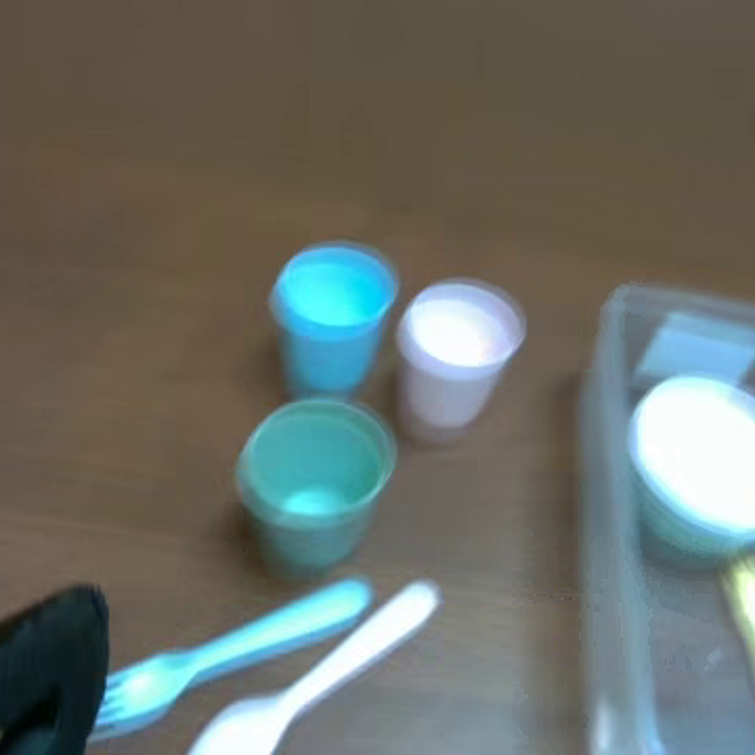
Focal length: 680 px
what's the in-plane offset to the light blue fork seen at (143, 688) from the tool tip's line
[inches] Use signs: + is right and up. -6.2, -8.9
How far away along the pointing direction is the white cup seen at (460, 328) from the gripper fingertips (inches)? 15.0
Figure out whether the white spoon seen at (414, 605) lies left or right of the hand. left
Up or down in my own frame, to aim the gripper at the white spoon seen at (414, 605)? down
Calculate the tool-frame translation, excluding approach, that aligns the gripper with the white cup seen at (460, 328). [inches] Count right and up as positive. 0.4, -4.3
